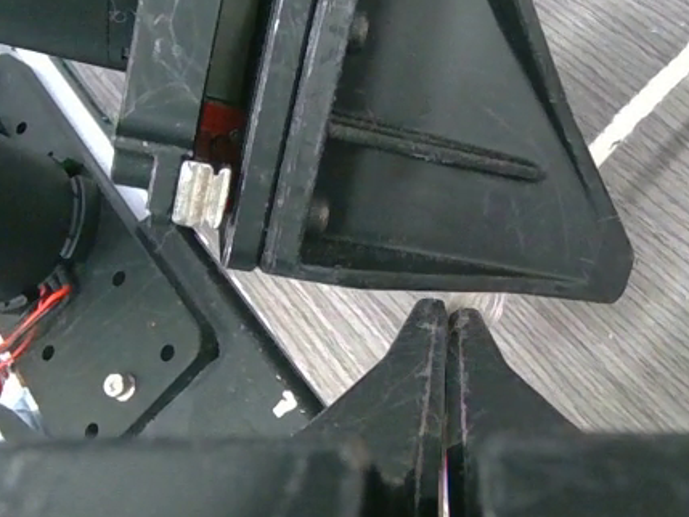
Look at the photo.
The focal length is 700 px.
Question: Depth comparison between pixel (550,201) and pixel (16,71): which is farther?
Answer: pixel (16,71)

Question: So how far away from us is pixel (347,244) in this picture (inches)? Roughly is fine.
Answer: 5 inches

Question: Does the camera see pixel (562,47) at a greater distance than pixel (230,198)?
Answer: yes

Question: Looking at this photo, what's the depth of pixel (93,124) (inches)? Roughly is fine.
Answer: 13 inches

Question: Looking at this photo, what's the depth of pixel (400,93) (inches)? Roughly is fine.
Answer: 5 inches

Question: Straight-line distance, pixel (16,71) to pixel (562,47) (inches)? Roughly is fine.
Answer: 10 inches

